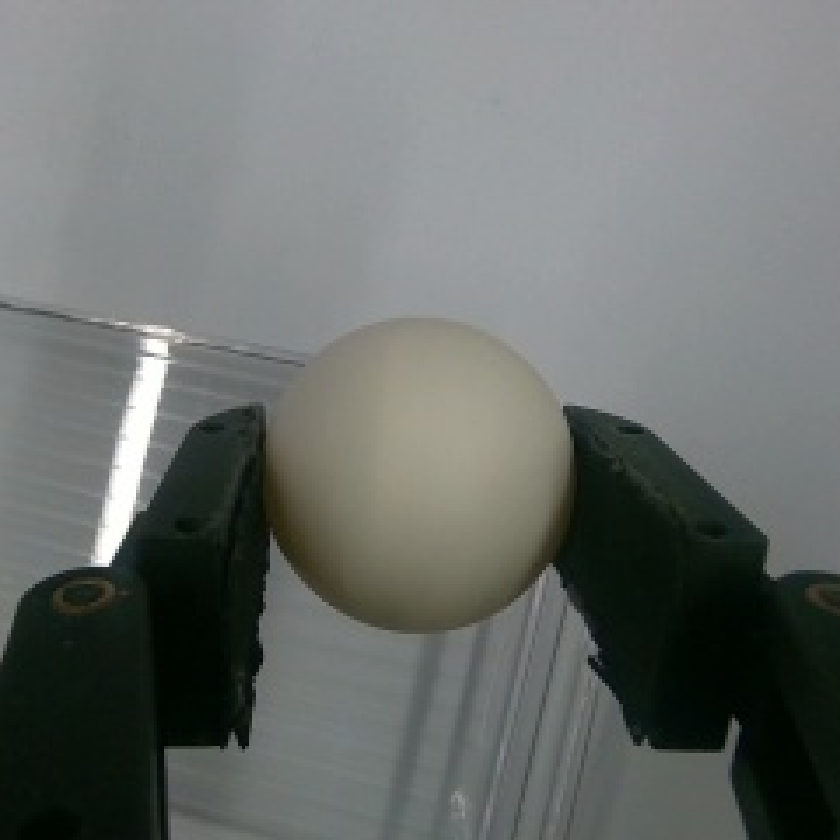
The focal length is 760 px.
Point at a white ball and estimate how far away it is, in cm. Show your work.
Location: (414, 442)
Edge pixels: (420, 320), (420, 628)
Span in the image = 628 - 320 = 308 px
Physical span ≈ 3.4 cm
Distance = focal length × physical span / span in the image = 760 × 3.4 / 308 = 8.4 cm
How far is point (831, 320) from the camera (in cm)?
23.7
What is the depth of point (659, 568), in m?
0.066
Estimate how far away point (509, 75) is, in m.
0.246
